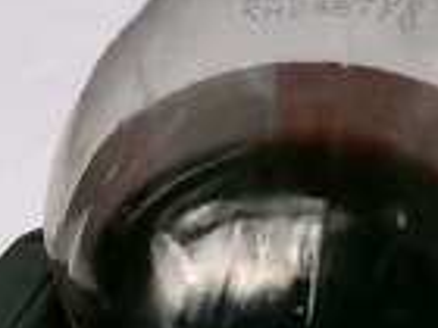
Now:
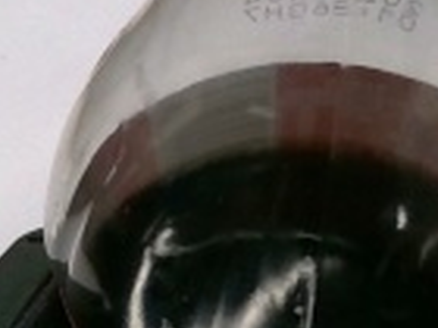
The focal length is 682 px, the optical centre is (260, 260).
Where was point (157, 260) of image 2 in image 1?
moved
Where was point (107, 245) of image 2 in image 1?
on the gripper
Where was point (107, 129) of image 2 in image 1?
on the gripper
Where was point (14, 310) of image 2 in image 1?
on the gripper
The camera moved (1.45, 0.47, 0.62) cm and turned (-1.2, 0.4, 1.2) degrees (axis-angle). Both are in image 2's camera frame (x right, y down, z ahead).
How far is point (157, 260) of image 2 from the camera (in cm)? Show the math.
In image 1: it moved, so can't triangulate
Depth by eye ≈ 6.7 cm
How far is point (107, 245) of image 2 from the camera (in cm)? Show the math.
In image 1: it moves with the camera, so can't triangulate
Depth by eye ≈ 7.0 cm
